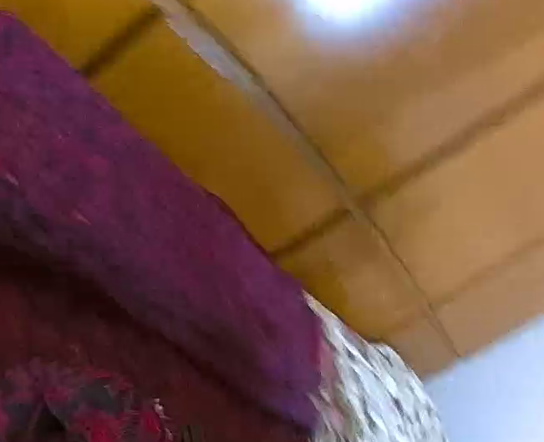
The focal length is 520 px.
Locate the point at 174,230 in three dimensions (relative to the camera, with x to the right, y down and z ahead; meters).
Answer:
(-0.062, 0.006, 0.322)

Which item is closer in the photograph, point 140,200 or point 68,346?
point 68,346

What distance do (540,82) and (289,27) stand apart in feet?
1.231

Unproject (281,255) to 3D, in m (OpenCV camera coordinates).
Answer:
(0.013, 0.048, 0.732)

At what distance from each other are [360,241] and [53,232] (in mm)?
579

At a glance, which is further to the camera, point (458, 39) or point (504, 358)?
point (504, 358)

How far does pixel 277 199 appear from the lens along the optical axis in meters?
0.652

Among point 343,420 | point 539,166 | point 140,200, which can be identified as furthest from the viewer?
point 539,166

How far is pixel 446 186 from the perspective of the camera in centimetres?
72.7

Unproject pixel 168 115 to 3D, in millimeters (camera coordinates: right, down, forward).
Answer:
(-103, -111, 519)

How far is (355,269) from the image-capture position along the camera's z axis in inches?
31.83

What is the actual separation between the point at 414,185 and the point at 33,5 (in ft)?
1.722

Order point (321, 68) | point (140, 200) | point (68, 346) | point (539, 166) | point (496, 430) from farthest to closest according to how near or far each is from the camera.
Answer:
point (496, 430), point (539, 166), point (321, 68), point (140, 200), point (68, 346)

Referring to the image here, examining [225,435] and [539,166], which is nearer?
[225,435]

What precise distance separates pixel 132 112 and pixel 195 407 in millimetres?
314

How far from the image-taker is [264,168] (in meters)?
0.610

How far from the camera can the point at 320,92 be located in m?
0.555

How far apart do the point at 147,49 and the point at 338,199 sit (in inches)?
12.90

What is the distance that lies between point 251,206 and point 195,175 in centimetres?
9.5

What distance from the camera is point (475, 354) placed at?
1222mm

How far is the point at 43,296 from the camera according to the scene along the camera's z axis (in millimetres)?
243

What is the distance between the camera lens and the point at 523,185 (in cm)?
77.3

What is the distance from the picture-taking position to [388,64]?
1.810 feet
